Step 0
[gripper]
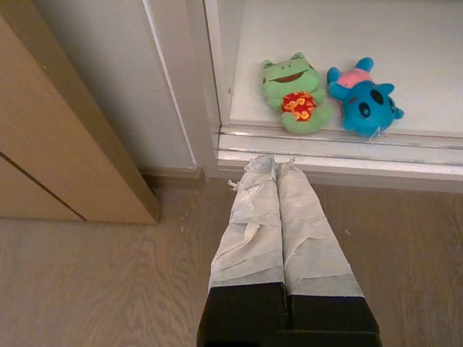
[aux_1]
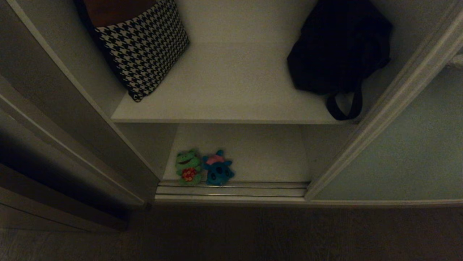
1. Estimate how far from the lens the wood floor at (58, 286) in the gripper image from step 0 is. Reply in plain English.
Close to 71.2 centimetres.
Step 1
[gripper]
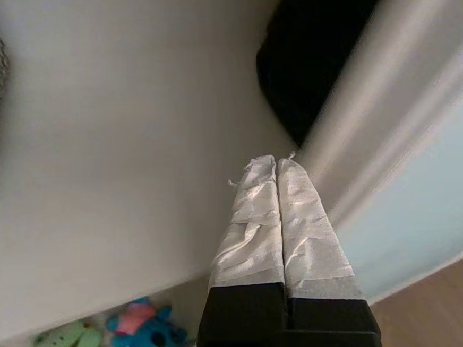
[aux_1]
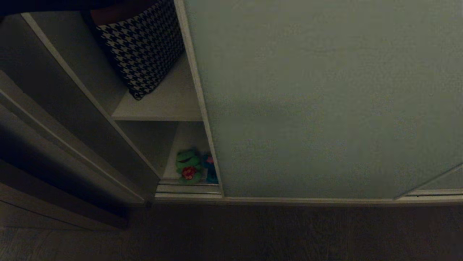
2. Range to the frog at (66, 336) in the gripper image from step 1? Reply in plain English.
73.8 centimetres from the camera.
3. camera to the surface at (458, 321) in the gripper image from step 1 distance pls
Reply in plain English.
About 115.8 centimetres.
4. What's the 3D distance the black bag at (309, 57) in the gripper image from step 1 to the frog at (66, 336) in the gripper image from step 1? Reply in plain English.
Roughly 77.5 centimetres in a straight line.
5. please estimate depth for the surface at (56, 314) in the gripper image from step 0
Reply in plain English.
I'd say 68.9 centimetres.
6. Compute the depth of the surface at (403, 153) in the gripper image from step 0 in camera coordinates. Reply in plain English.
Roughly 74.0 centimetres.
